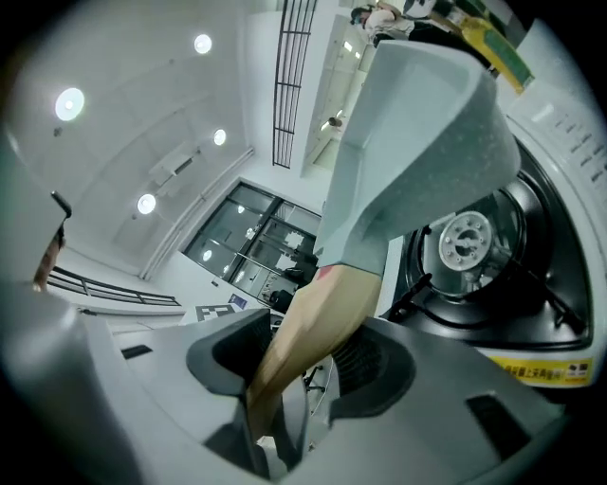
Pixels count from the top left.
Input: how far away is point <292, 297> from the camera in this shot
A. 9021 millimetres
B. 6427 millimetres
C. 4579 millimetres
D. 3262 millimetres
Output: D
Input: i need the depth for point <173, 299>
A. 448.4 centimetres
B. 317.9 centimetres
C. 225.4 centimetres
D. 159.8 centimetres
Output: B
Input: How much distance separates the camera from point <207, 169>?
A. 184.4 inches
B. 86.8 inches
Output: A
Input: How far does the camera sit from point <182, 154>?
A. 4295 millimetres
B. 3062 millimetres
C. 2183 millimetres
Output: B
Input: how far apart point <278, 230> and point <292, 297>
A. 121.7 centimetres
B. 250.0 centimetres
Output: B
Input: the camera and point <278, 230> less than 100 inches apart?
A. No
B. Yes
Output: A
